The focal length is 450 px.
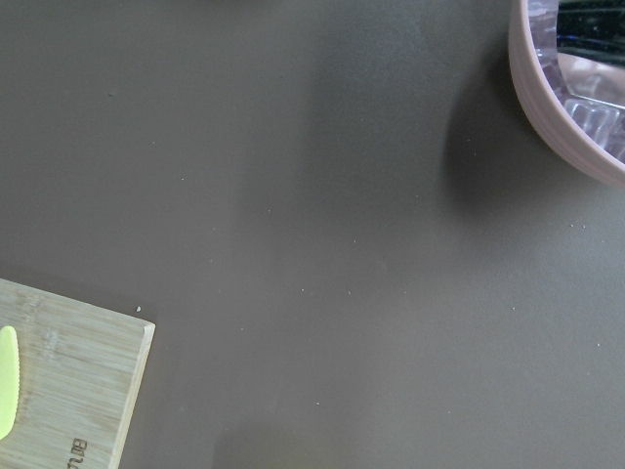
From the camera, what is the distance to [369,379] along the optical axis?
31.2 centimetres

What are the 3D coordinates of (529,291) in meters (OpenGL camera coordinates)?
(0.148, -0.040, -0.309)

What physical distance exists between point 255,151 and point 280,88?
1.97 inches

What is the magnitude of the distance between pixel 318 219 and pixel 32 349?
0.716ft

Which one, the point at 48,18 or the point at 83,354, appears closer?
the point at 83,354

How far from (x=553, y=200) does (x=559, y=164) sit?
0.085 feet

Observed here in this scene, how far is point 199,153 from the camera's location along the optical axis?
0.331 metres

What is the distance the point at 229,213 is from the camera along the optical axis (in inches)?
12.85

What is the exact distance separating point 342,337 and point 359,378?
0.030m

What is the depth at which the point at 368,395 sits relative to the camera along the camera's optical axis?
0.312 meters

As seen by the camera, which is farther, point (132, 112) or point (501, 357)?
point (132, 112)

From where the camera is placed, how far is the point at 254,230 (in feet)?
1.064

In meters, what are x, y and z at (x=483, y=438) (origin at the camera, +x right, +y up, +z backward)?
(0.115, -0.139, -0.305)

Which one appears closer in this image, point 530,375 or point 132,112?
point 530,375

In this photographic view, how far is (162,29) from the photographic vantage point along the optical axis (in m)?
0.339

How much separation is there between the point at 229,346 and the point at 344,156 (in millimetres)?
158

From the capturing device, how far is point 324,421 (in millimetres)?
312

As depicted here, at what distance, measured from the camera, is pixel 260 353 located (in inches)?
12.54

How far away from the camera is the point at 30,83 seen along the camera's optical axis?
1.124ft

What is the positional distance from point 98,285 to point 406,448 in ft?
0.810

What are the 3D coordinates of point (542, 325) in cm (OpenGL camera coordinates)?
(15.6, -6.3, -30.7)
